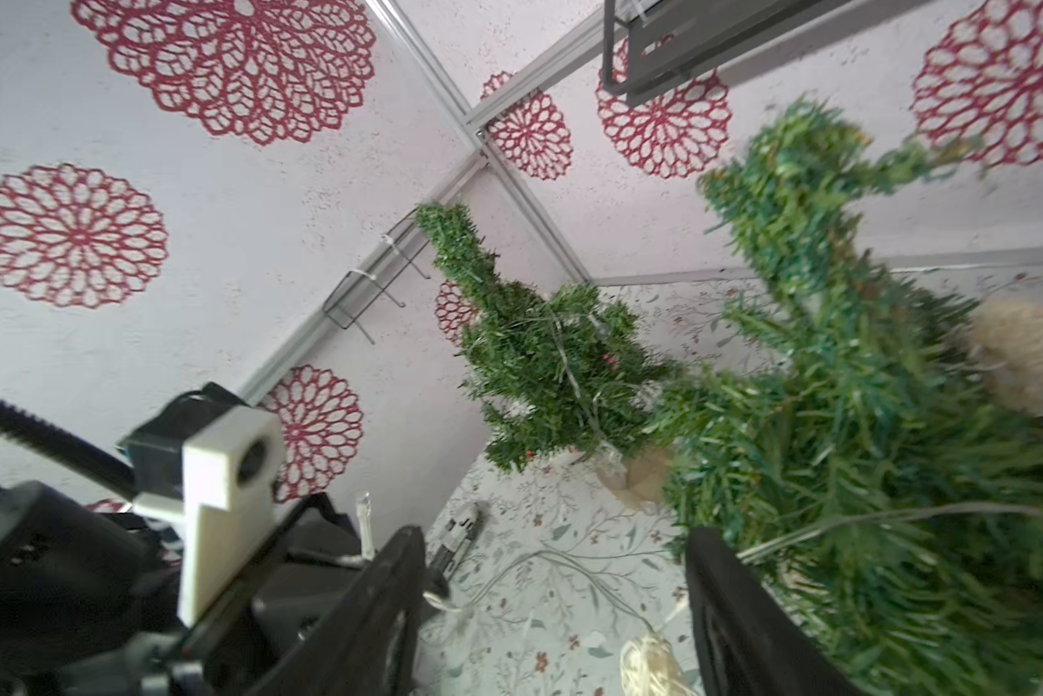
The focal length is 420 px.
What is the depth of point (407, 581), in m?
0.086
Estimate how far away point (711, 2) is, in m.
0.425
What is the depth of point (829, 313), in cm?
14.1
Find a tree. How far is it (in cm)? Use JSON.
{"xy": [562, 375], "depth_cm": 39.1}
